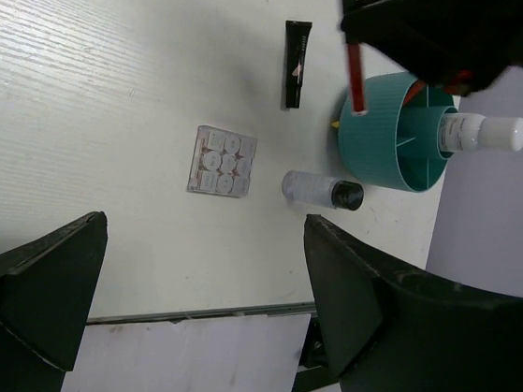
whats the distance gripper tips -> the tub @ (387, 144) Around 333 mm to the tub @ (387, 144).
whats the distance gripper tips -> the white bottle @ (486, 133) Around 373 mm to the white bottle @ (486, 133).
